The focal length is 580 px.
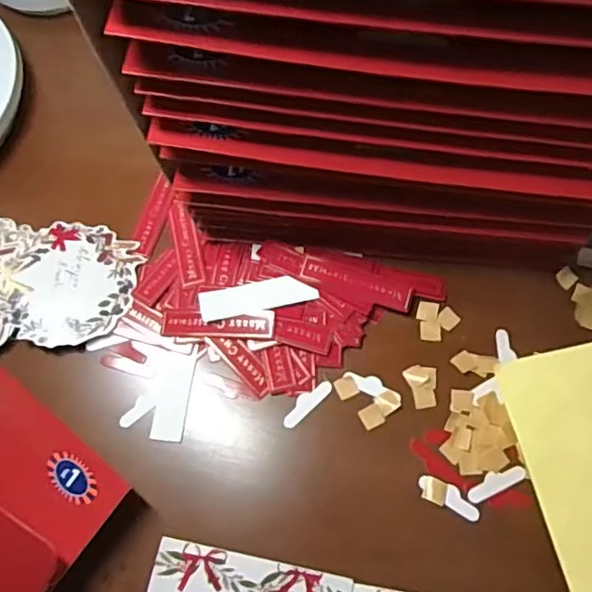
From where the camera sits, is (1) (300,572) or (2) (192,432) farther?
(2) (192,432)

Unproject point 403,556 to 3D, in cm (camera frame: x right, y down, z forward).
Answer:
(4.8, 11.5, 26.3)

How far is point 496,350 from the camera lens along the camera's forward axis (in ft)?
0.957

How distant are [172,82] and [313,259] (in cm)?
11.9

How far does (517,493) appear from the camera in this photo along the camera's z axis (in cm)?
26.5

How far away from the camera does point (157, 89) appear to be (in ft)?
0.711

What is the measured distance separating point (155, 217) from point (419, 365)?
0.543 ft

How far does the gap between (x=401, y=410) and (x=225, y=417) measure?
0.279 ft

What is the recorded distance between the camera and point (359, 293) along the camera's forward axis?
0.295 meters

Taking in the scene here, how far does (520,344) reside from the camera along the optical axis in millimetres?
294

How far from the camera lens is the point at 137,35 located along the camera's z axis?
191mm

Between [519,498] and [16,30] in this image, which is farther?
[16,30]

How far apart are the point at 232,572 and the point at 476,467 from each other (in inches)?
4.65

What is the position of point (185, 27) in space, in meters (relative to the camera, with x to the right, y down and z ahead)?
(-0.037, -0.089, 0.189)

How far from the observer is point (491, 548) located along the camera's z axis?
26.1 cm

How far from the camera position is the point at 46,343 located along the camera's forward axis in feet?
0.960

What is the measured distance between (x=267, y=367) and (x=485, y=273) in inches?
4.98

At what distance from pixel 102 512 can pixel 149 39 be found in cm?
18.7

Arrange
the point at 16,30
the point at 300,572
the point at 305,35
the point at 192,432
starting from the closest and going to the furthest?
the point at 305,35 < the point at 300,572 < the point at 192,432 < the point at 16,30

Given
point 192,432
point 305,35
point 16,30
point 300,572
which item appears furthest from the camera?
point 16,30

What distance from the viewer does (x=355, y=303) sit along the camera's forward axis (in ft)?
0.964

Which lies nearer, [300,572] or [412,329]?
[300,572]

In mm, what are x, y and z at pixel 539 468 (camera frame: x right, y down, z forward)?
(101, 71, 243)
